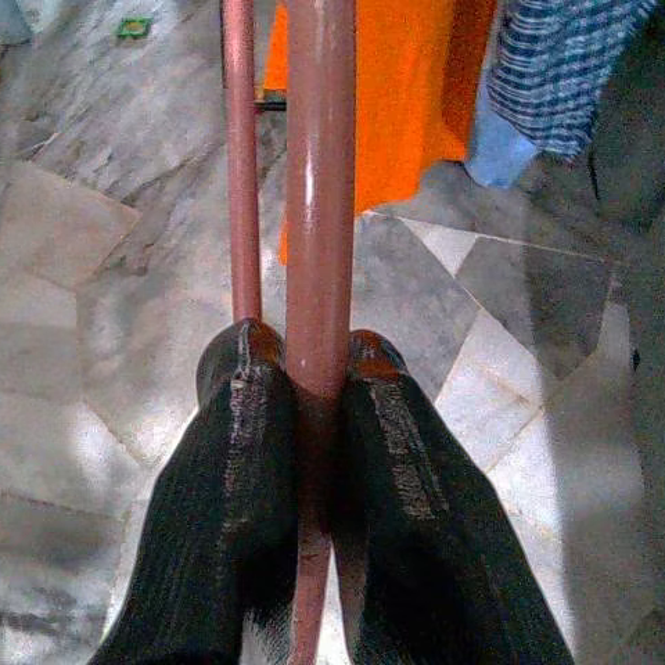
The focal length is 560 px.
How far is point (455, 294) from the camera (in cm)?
88.9
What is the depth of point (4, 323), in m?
0.923
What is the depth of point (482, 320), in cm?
86.5
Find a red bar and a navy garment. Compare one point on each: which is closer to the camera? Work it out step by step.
Red bar: at (323, 27), depth ≈ 7.1 cm
Navy garment: at (560, 47), depth ≈ 51.7 cm
Depths: 7.1 < 51.7
Closer: red bar
